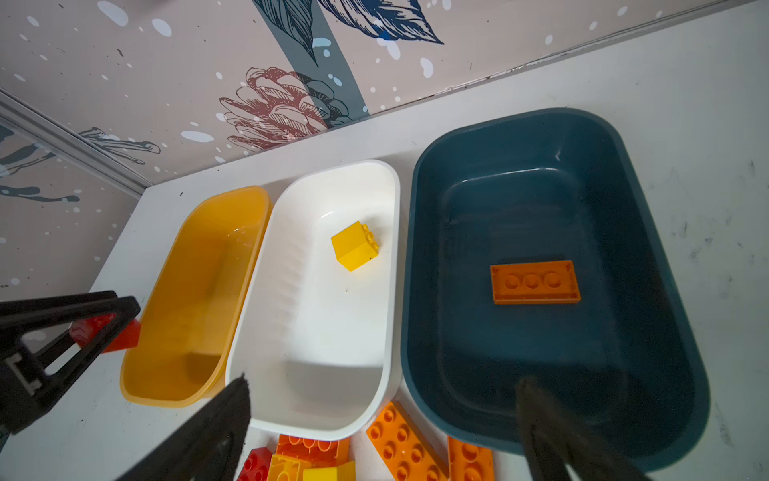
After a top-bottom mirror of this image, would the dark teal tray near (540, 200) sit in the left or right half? right
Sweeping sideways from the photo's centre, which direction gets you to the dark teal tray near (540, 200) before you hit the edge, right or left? right
